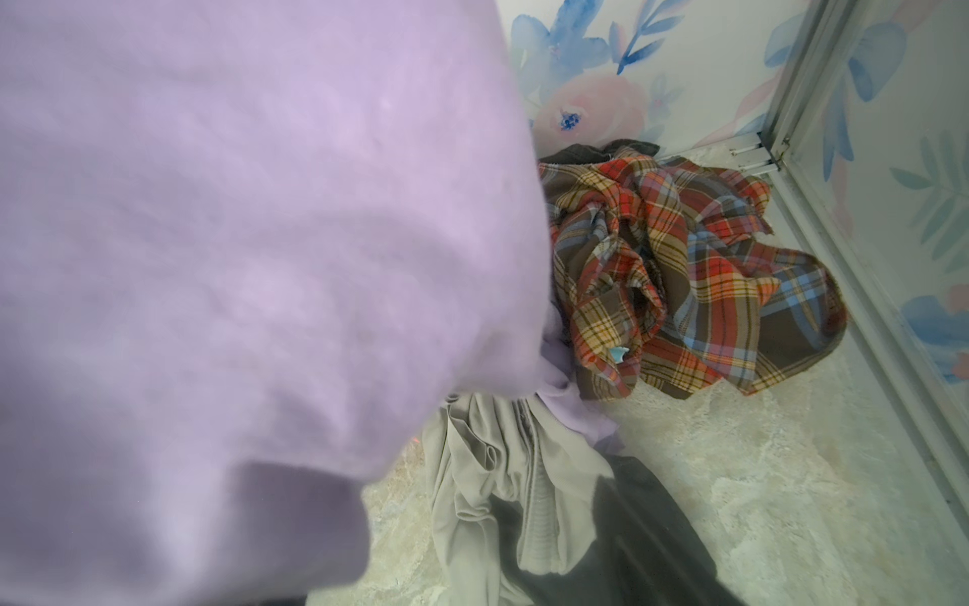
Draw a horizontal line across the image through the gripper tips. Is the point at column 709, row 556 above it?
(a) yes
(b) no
(b)
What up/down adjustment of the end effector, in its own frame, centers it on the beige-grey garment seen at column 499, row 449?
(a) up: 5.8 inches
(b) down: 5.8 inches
(b)
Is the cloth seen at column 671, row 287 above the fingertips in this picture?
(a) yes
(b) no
(a)
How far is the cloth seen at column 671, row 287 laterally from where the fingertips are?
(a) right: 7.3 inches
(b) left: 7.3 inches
(a)
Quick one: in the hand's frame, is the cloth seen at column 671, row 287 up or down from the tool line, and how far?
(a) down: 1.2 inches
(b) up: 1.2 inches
(a)
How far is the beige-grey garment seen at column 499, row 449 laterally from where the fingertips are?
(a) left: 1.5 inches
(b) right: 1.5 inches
(b)
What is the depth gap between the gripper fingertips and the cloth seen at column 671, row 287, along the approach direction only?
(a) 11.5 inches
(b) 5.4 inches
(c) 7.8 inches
(c)
